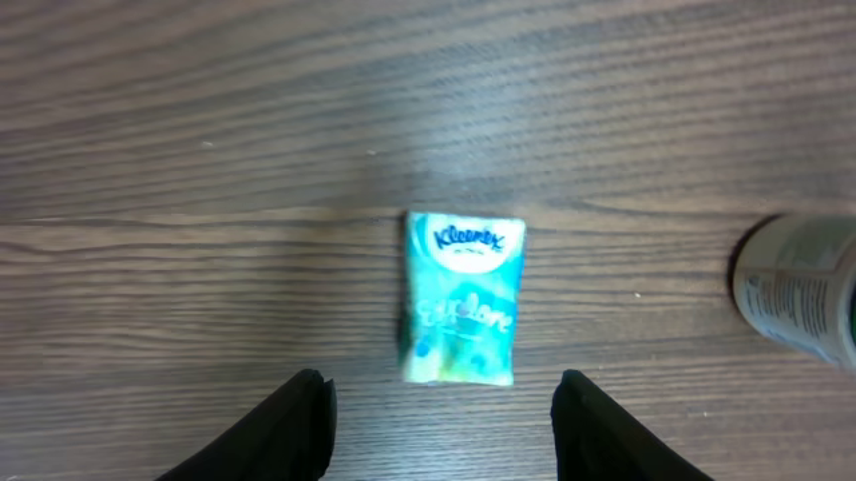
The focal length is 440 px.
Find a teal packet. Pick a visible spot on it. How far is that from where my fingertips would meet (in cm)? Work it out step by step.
Where the fingertips would meet: at (425, 395), depth: about 9.5 cm
Teal packet: at (462, 249), depth: about 17.9 cm
Forward = object depth - fingertip depth = 17.9 - 9.5 = 8.4 cm
Right of the fingertips: about 1.4 cm
Down from the fingertips: about -3.1 cm
Straight-line distance = sqrt(forward^2 + right^2 + down^2) = sqrt(8.4^2 + 1.4^2 + (-3.1)^2) = 9.1 cm
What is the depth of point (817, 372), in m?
0.234
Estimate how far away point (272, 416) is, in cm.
7.1
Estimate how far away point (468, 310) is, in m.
0.183
